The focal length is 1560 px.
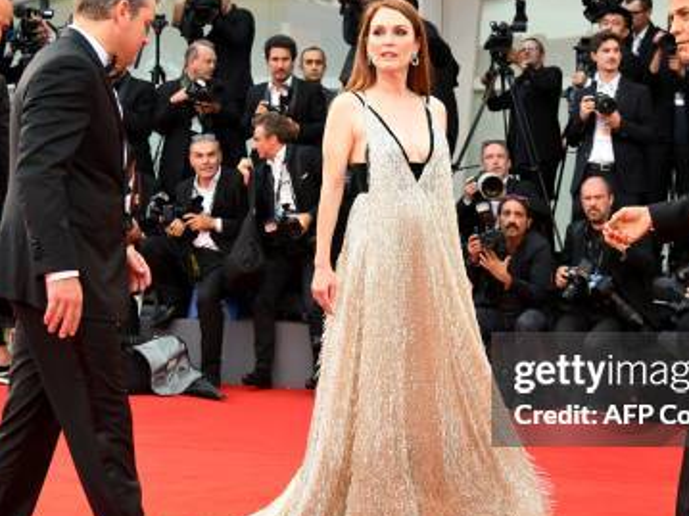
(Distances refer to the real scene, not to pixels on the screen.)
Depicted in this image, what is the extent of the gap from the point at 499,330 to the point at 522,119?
1458 mm

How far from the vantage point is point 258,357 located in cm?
873

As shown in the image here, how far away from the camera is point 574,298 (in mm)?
7664

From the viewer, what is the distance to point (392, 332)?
13.6ft

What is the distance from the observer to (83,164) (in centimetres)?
356

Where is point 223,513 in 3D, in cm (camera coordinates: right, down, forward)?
(-38, 80, 489)

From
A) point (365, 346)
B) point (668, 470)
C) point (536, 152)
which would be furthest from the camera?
point (536, 152)

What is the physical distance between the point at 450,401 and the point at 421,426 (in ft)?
0.34

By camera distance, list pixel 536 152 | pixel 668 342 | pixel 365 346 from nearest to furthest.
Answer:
pixel 365 346 < pixel 668 342 < pixel 536 152

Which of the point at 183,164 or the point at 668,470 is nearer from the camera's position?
the point at 668,470

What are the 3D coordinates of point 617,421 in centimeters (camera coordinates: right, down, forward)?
(132, 79, 751)

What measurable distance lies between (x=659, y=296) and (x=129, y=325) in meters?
2.96

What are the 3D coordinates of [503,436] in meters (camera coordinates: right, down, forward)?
(0.44, 0.49, 4.30)

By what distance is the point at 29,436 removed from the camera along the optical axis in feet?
12.0

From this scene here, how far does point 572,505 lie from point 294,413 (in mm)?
2689

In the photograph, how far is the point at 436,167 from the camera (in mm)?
4307

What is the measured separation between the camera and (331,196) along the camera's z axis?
13.9 ft

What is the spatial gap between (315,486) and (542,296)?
3970mm

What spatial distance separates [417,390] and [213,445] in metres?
2.40

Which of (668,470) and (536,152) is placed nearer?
(668,470)

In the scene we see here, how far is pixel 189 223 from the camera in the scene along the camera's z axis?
8839mm

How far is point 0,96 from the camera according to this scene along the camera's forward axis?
482cm

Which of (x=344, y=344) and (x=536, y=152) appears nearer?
(x=344, y=344)
